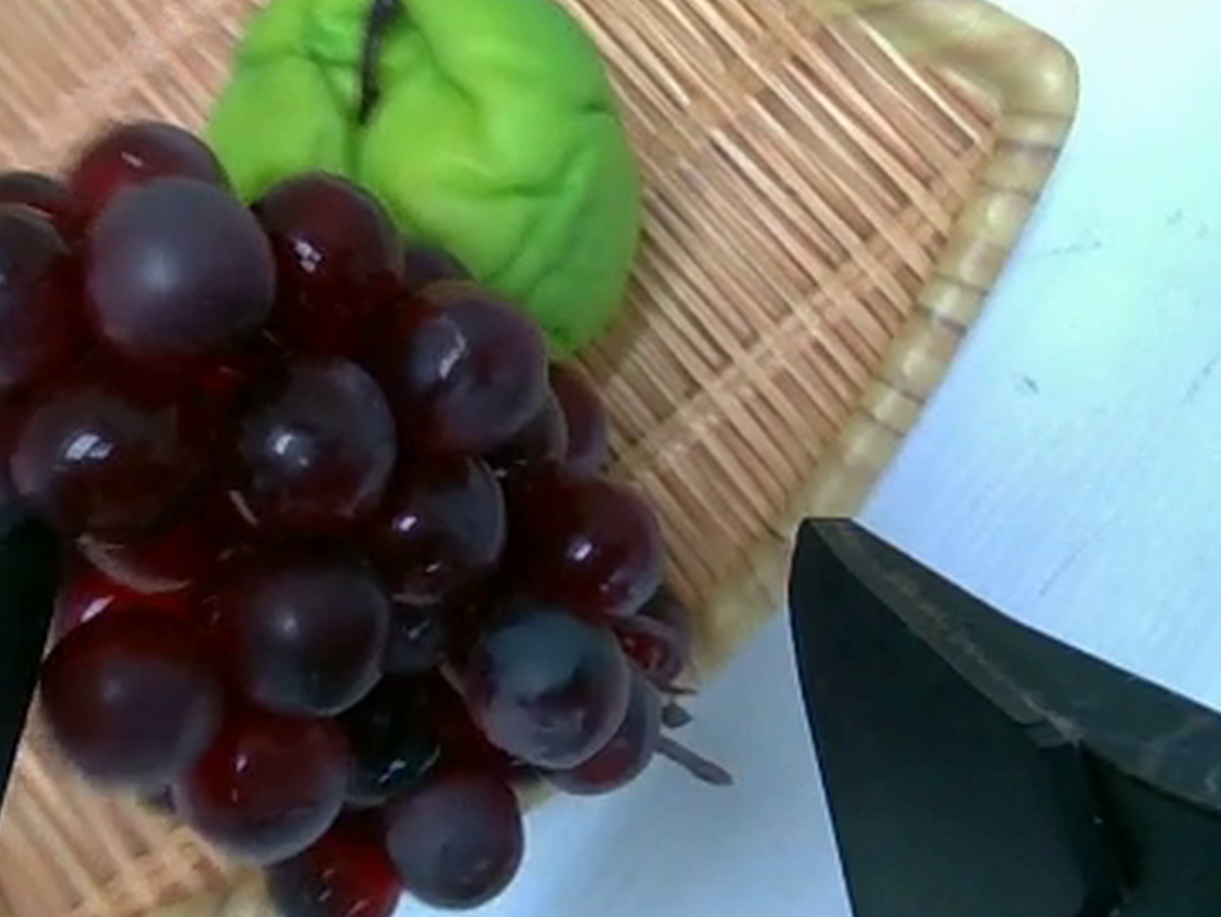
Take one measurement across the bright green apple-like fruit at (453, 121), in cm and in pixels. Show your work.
Physical size: about 6.4 cm
Opposite edges: (253, 20), (639, 215)
Apparent size = sqrt((639 - 253)^2 + (215 - 20)^2) = 432 px
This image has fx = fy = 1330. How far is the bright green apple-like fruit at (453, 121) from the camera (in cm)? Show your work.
Distance from the camera = focal length * physical size / apparent size = 1330 * 6.4 / 432 = 19.7 cm
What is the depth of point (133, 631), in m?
0.144
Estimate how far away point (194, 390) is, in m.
0.145
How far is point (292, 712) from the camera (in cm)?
14.9
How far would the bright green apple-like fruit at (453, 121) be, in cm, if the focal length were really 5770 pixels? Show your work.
Distance from the camera = focal length * physical size / apparent size = 5770 * 6.4 / 432 = 85.5 cm
